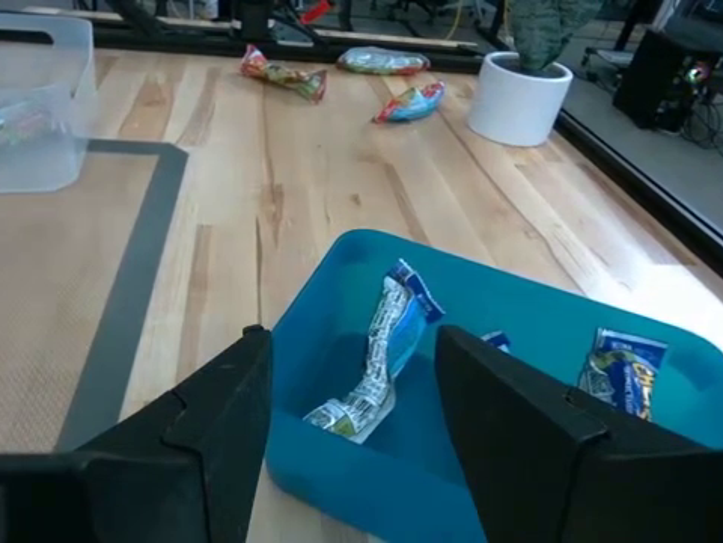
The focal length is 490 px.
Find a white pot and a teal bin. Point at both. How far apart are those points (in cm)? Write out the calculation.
White pot: pixel (517, 104), depth: about 51.3 cm
Teal bin: pixel (386, 483), depth: about 17.5 cm
Offset across the image: about 31.1 cm
Depth offset = 51.3 - 17.5 = 33.8 cm
Distance = sqrt(offset across the image^2 + depth offset^2) = sqrt(31.1^2 + 33.8^2) = 45.9 cm
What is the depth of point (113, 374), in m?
0.254
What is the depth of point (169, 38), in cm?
66.8
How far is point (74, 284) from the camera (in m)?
0.302
